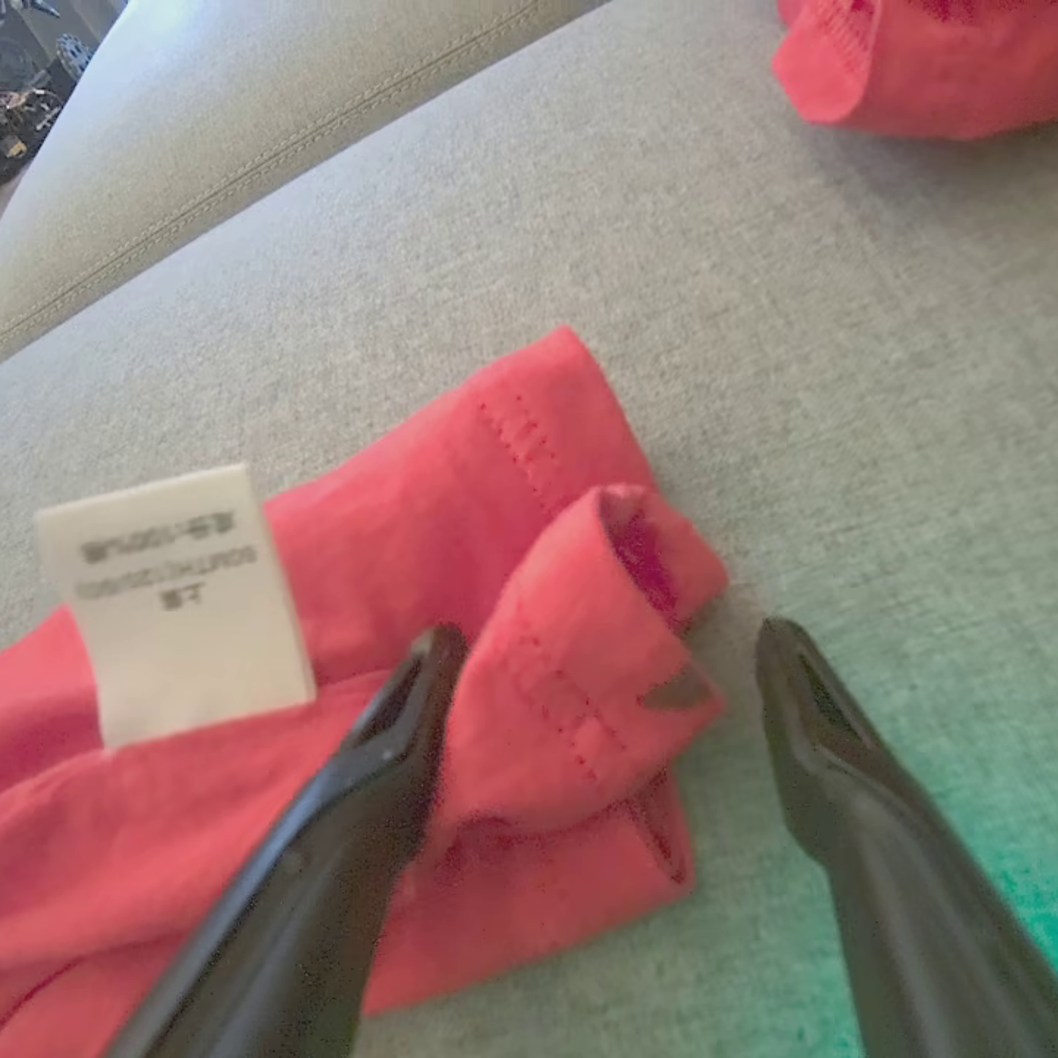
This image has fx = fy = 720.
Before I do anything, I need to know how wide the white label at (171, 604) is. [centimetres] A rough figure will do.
Around 3 cm across.
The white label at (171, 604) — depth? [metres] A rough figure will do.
I'd say 0.09 m.
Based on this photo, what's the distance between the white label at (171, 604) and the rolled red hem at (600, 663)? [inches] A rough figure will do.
Roughly 2 in in a straight line.
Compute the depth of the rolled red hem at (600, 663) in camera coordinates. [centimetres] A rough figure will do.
Estimated at 8 cm.
